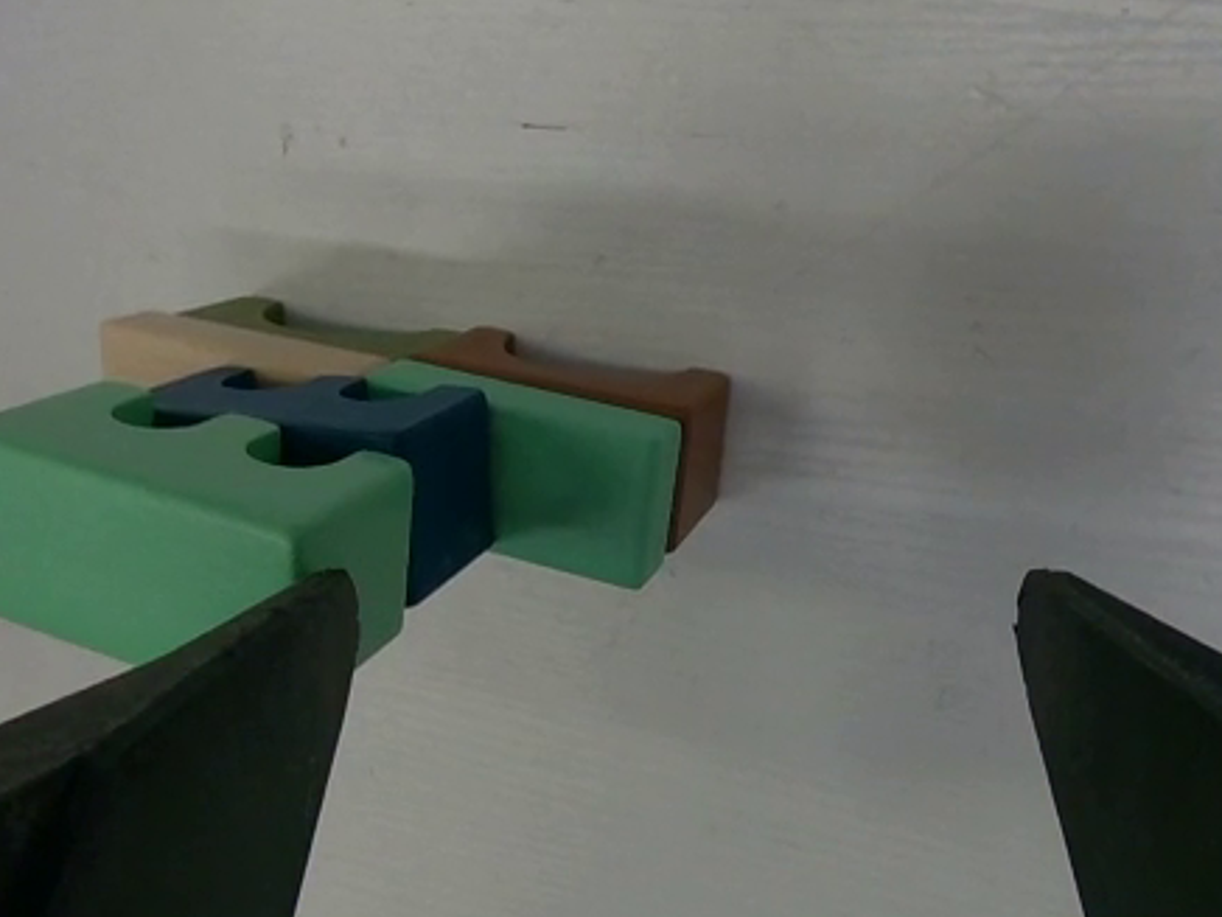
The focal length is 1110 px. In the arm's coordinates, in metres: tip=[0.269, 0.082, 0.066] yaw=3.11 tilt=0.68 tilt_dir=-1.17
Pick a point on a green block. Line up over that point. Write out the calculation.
Green block: at (206, 500)
Going straight down, the gripper lands at: (819, 432)
Gap right in the image ≈ -0.057 m
Gap up in the image ≈ 0.012 m (measured in the arm's xy plane; from this camera angle, the point appears below the landing spot)
Image right, in the arm's axes = (cos(yaw), sin(yaw)) = (cos(3.11), sin(3.11)) = (-1.000, 0.032)
Image up, in the arm's axes = (-sin(yaw), cos(yaw)) = (-0.032, -1.000)
Move = gap right * image right + gap up * image up = -0.057 * (-1.000, 0.032) + 0.012 * (-0.032, -1.000) = (0.057, -0.014) m
New position = tip + move = (0.269, 0.082) + (0.057, -0.014) = (0.326, 0.068) m
Length of the move = sqrt(0.057^2 + (-0.014)^2) = 0.059 m
Already lined up (within 0.02 m)? 0.059 >= 0.02, so no
